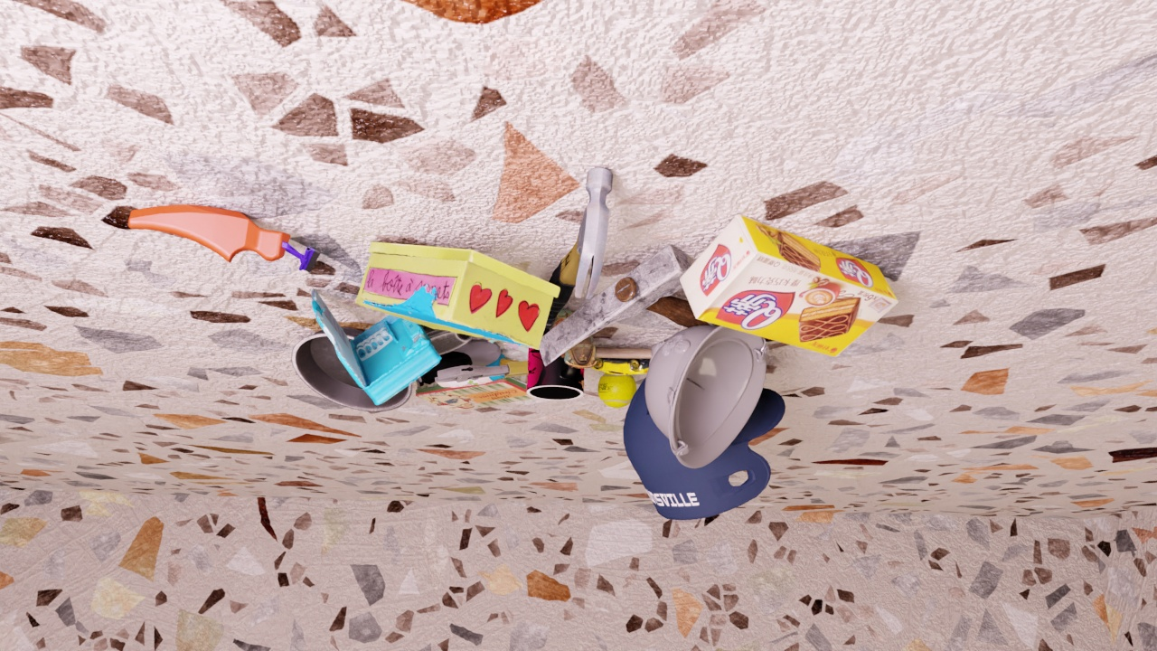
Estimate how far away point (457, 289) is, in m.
0.861
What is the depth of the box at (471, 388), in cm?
143.6
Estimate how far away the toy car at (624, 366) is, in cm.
127.8
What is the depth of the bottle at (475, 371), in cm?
132.9
